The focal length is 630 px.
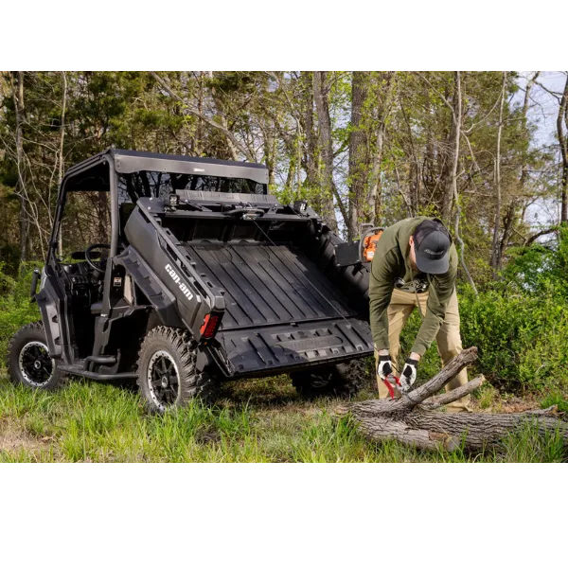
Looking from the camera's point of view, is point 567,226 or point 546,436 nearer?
point 546,436

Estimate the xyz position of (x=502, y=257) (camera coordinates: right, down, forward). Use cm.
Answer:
(159, -19, 459)

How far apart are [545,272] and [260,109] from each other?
2708mm

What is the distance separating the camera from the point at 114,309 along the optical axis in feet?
15.3

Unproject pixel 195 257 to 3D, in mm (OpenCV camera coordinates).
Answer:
(-655, -200, 4672)

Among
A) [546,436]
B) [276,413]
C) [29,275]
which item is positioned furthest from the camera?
[29,275]

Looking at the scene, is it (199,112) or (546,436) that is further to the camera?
(199,112)

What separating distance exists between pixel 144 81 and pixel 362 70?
255cm

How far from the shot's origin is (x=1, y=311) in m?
5.82

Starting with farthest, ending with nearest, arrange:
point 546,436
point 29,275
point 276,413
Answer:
point 29,275
point 276,413
point 546,436

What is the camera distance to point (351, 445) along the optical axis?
3.39 m

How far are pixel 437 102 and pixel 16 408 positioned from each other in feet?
11.9

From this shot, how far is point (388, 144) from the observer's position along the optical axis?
455 centimetres

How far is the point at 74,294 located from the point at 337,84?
268cm

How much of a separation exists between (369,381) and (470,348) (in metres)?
2.01

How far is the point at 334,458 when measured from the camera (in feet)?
10.8

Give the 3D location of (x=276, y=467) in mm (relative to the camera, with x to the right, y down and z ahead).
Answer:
(-33, 864, 2980)

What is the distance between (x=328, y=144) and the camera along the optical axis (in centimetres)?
499

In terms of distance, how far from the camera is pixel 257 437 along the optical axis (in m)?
3.75

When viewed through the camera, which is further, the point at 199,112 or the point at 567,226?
the point at 199,112

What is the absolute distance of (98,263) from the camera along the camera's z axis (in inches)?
201

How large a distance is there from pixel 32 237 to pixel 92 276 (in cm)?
72

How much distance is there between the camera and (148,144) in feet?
20.2
